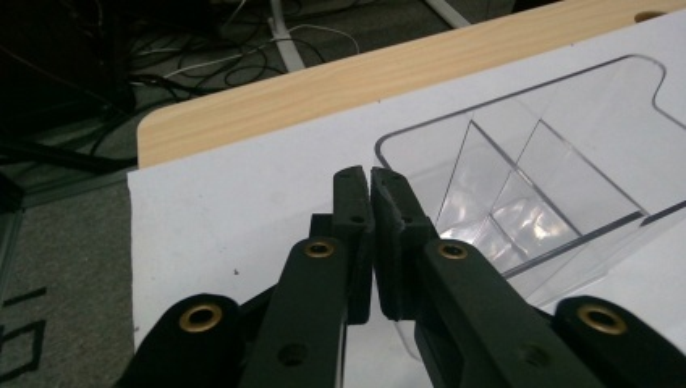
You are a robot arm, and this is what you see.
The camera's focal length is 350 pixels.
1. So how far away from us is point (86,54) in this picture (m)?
1.064
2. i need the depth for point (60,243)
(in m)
0.967
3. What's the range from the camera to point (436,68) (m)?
0.347
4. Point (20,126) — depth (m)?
1.152
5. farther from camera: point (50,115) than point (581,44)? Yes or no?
Yes.
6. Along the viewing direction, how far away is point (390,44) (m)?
1.486
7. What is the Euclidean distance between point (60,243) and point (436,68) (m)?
1.105
